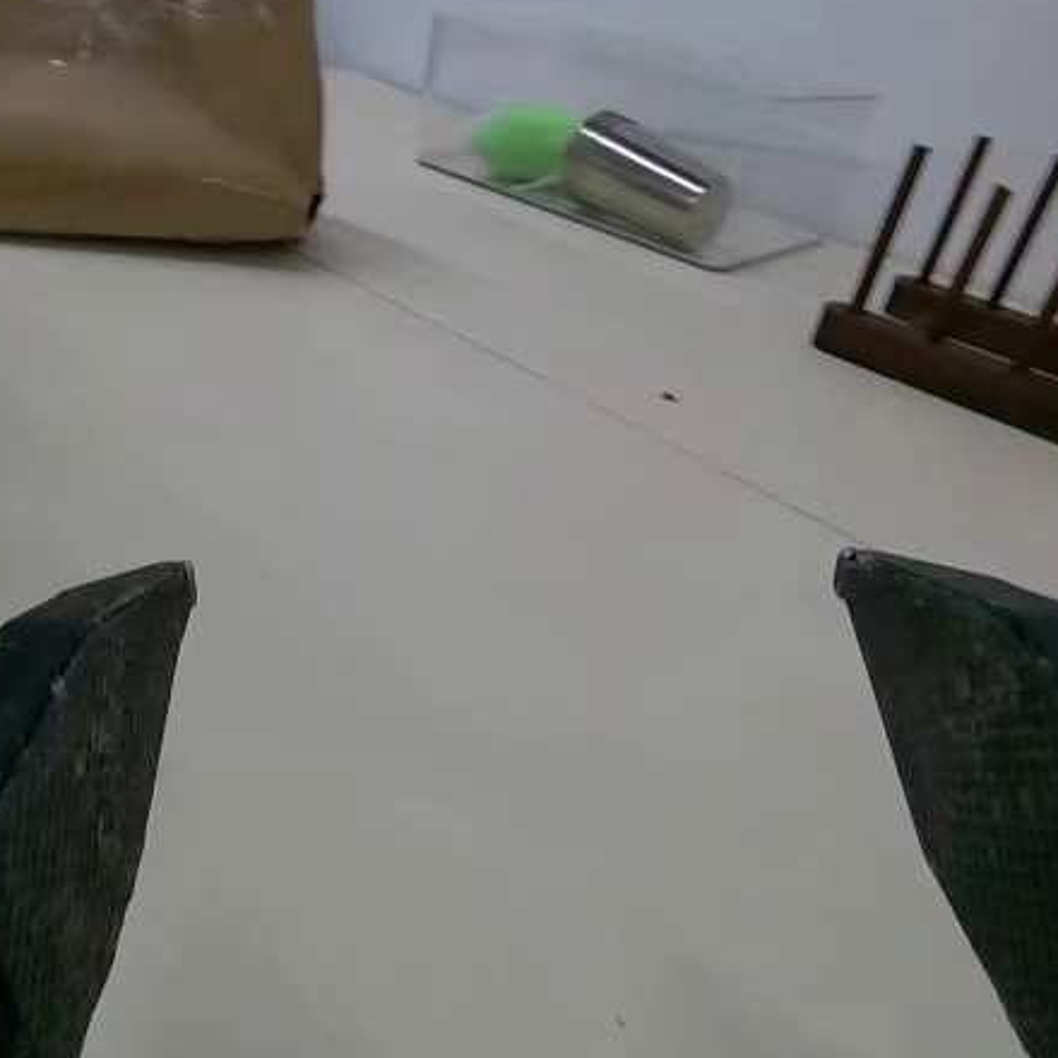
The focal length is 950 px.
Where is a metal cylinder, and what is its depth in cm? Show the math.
Position in the image: (621, 171)
Edges: (571, 144), (724, 220)
Size in the image = √((724 − 571)² + (220 − 144)²) = 171 px
True size ≈ 10.3 cm
Distance from the camera = focal length × true size ÷ size in the image = 950 × 10.3 ÷ 171 = 57.2 cm
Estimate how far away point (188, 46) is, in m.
0.39
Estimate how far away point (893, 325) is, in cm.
42.3
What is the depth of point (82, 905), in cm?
7.2
